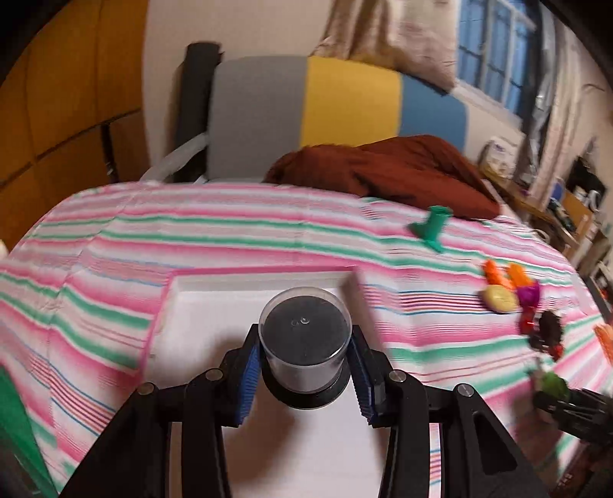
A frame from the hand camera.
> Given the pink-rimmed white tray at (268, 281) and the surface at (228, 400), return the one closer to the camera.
The surface at (228, 400).
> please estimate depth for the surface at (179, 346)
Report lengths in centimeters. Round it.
Around 18 cm.
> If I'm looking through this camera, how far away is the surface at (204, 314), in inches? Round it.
Around 8 in.
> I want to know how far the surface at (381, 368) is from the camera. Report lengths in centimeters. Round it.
Around 8 cm.
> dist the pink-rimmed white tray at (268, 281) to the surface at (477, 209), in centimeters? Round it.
Around 47 cm.
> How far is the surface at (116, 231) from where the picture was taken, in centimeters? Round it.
Around 30 cm.
